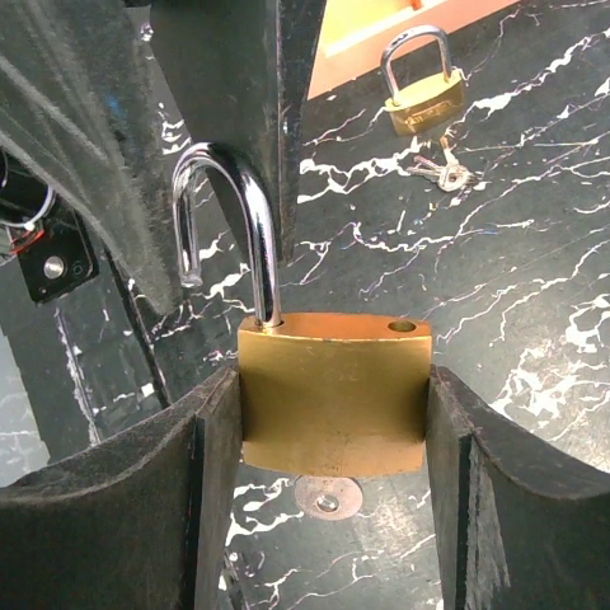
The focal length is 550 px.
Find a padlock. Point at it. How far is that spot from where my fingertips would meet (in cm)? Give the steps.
Where the fingertips would meet: pixel (335, 376), depth: about 14.9 cm
Padlock: pixel (421, 104), depth: about 40.2 cm
Forward = object depth - fingertip depth = 40.2 - 14.9 = 25.3 cm
Right of the fingertips: about 4.9 cm
Down from the fingertips: about -16.8 cm
Total distance = sqrt(forward^2 + right^2 + down^2) = sqrt(25.3^2 + 4.9^2 + (-16.8)^2) = 30.8 cm
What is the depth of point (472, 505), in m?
0.081
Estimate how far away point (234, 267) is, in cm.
46.4
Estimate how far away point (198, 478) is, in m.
0.096
